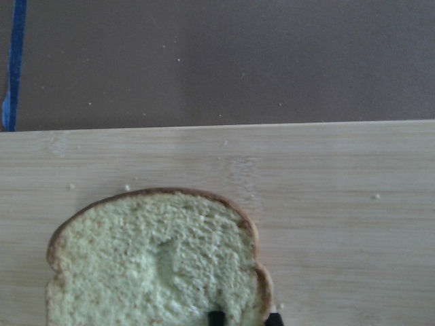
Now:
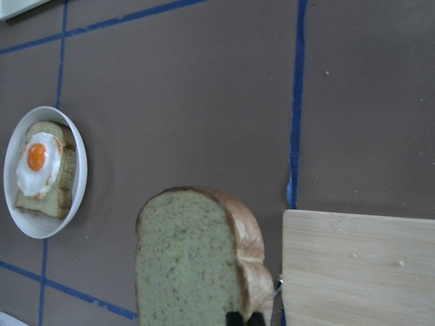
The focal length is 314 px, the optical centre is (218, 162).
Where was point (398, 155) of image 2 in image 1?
[138, 52]
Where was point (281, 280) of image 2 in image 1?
out of view
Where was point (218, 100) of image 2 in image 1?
out of view
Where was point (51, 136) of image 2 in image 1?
out of view
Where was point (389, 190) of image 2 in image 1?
[128, 98]
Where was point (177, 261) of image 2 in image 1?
moved
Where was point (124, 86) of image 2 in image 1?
out of view
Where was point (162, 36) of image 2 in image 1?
out of view
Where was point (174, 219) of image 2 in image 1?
moved
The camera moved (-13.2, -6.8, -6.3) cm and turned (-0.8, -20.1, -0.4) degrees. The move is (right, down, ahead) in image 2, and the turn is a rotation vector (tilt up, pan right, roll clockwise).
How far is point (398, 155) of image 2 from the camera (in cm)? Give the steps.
Match in image 1: (138, 52)
Lens distortion: small
Corrected for the turn = (138, 52) rotated by (0.8, 20.1, 0.4) degrees = (251, 50)
Disparity in x = 251 - 398 = -147 px
Pixels from centre = 251 - 218 = 33 px
Depth = (focal length * move right - pixels from centre * move ahead) / disparity = (314 * (-13.2) - 33 * (-6.3)) / (-147) = (-4144.8 - (-207.9)) / (-147) = -3936.9 / (-147) = 26.8 cm
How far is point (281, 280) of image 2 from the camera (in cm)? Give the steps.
Match in image 1: out of view, so can't triangulate
Depth by eye: about 29.9 cm
